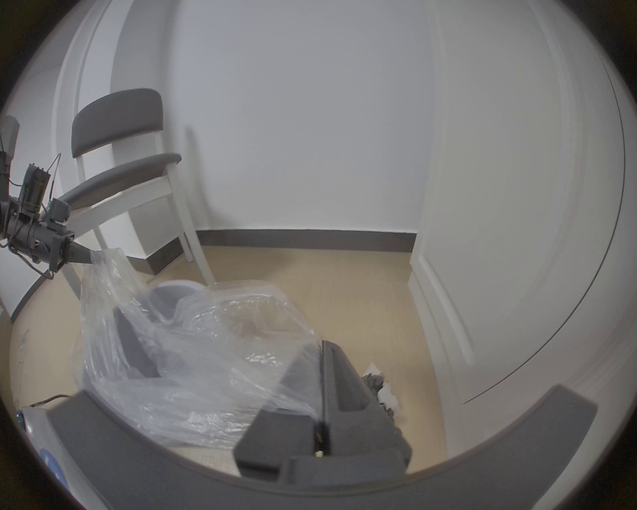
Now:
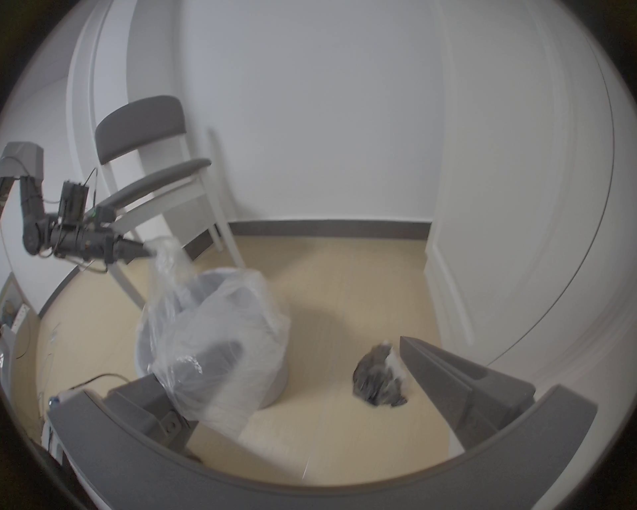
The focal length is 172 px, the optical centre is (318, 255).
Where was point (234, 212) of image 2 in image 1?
[207, 219]
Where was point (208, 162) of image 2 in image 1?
[178, 158]
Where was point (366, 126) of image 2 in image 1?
[350, 132]
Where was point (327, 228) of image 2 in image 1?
[305, 239]
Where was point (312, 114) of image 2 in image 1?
[294, 117]
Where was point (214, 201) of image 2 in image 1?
[181, 202]
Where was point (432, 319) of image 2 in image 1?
[419, 335]
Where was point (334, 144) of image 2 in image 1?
[315, 150]
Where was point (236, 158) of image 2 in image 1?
[211, 160]
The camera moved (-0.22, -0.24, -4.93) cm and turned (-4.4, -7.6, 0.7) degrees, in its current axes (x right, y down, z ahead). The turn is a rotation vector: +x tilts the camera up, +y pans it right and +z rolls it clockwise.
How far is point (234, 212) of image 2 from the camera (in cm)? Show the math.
In image 1: (207, 219)
Lens distortion: too large to triangulate
Depth ≈ 85.0 cm
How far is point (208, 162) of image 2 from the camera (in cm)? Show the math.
In image 1: (178, 158)
Lens distortion: too large to triangulate
Depth ≈ 36.0 cm
